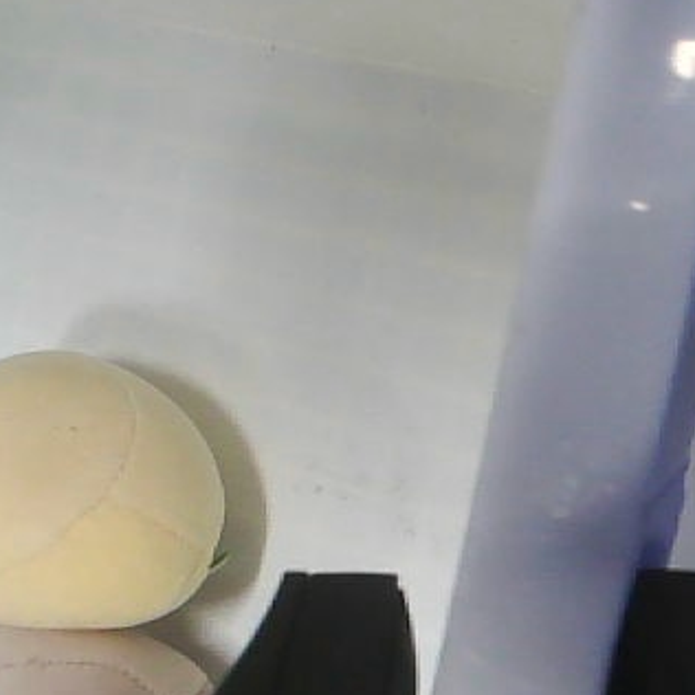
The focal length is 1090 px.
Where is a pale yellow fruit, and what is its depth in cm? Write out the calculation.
Position in the image: (53, 489)
Endpoints: (56, 352), (56, 625)
Size in the image = 625 - 352 = 273 px
Actual size ~ 7.3 cm
Distance = focal length * actual size / size in the image = 1090 * 7.3 / 273 = 29.1 cm
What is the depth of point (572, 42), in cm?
10.0
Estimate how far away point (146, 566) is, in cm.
28.1
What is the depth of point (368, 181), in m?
0.337
